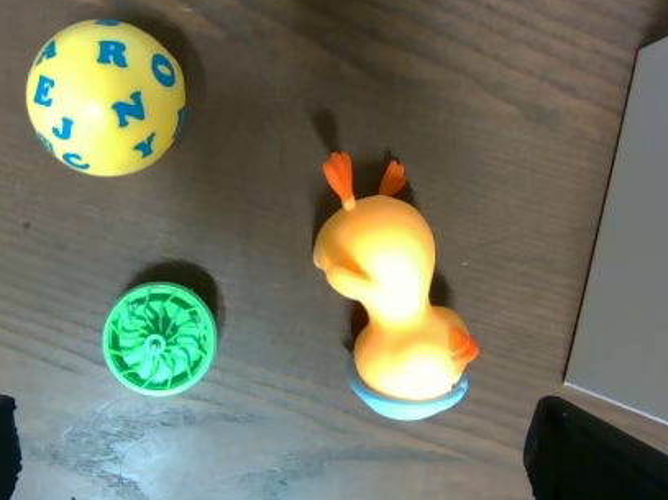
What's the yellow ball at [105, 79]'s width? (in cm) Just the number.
6.2
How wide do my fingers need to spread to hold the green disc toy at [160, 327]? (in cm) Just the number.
5.0
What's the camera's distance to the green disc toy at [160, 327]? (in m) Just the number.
0.240
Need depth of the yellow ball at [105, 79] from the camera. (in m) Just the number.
0.202
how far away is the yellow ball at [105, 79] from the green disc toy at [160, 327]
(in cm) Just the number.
10.8
